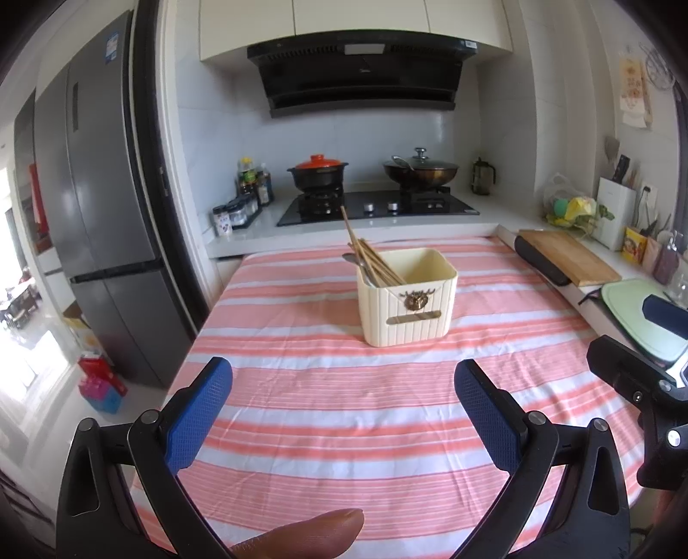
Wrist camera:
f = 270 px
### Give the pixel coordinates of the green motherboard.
Not in frame.

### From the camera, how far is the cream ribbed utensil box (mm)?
405

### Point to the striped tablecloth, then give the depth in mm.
[301, 430], 328 mm

